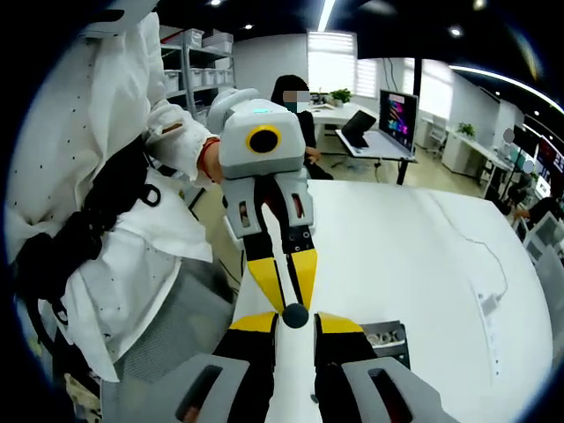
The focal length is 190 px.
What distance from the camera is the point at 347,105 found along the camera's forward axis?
258.6 cm

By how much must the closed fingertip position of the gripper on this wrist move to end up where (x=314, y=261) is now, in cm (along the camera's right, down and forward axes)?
(1.5, -3.3, 1.9)

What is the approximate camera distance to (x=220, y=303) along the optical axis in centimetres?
30.7

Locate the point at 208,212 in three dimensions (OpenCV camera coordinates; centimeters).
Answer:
(-79.1, -11.0, 170.4)

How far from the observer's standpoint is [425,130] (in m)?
2.859

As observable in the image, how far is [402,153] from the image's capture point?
0.589 m

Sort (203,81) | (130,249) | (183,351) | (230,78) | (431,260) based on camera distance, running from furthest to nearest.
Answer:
(230,78)
(203,81)
(431,260)
(183,351)
(130,249)

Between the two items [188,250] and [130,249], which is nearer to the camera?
[130,249]

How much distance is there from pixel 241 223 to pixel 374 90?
4.632 m

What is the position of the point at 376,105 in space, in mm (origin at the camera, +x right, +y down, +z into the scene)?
(1986, -2717, 3317)

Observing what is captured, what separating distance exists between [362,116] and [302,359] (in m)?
0.820

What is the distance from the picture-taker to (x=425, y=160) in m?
2.714

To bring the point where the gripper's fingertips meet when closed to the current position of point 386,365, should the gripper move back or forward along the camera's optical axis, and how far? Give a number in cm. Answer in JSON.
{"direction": "back", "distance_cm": 8.0}

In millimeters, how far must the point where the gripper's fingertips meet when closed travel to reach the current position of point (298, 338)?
198

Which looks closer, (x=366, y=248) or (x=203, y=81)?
(x=366, y=248)

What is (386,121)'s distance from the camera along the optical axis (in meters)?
0.682

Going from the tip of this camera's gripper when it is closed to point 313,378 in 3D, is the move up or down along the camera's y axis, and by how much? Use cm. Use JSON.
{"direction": "down", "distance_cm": 18.1}

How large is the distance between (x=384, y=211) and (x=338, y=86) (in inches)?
161.11

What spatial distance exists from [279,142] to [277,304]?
0.127 m

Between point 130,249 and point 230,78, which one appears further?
point 230,78

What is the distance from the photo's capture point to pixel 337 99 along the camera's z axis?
2.322 m

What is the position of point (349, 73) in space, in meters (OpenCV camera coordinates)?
(1.300, -3.284, 2.953)

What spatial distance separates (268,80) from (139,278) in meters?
4.409

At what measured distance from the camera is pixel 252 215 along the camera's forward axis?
15.5cm

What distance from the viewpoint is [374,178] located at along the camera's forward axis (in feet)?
6.959

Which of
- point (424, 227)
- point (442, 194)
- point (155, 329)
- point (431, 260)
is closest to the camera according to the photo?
point (155, 329)

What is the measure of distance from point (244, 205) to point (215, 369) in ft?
0.433
